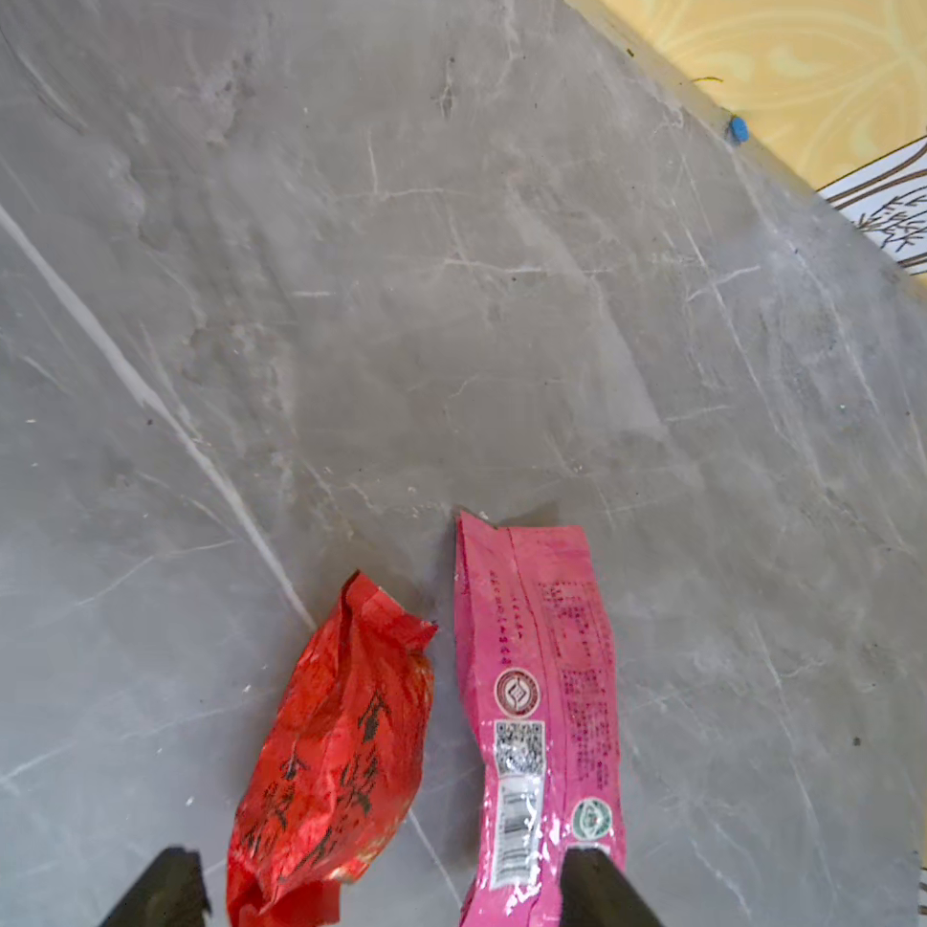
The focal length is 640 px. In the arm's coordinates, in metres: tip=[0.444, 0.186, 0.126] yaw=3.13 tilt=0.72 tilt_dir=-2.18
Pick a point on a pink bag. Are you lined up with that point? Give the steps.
Pink bag: at (535, 641)
Spot straight below the gripper: (206, 730)
Error right in the picture ≈ 0.105 m
Error up in the picture ≈ 0.025 m
Picture right, in the arm's axes = (cos(yaw), sin(yaw)) = (cos(3.13), sin(3.13)) = (-1.000, 0.012)
Picture up, in the arm's axes = (-sin(yaw), cos(yaw)) = (-0.012, -1.000)
Move = error right · picture right + error up · picture up = 0.105 · (-1.000, 0.012) + 0.025 · (-0.012, -1.000) = (-0.105, -0.024) m
New position = tip + move = (0.444, 0.186) + (-0.105, -0.024) = (0.339, 0.162) m
Length of the move = √((-0.105)² + (-0.024)²) = 0.108 m
Lined up (within 0.02 m)? 0.108 ≥ 0.02, so no
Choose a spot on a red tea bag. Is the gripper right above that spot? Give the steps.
Red tea bag: at (337, 772)
Spot straight below the gripper: (206, 730)
Error right in the picture ≈ 0.027 m
Error up in the picture ≈ -0.006 m
Picture right, in the arm's axes = (cos(yaw), sin(yaw)) = (cos(3.13), sin(3.13)) = (-1.000, 0.012)
Picture up, in the arm's axes = (-sin(yaw), cos(yaw)) = (-0.012, -1.000)
Move = error right · picture right + error up · picture up = 0.027 · (-1.000, 0.012) + (-0.006) · (-0.012, -1.000) = (-0.027, 0.006) m
New position = tip + move = (0.444, 0.186) + (-0.027, 0.006) = (0.417, 0.192) m
Length of the move = √((-0.027)² + 0.006²) = 0.028 m
Lined up (within 0.02 m)? 0.028 ≥ 0.02, so no
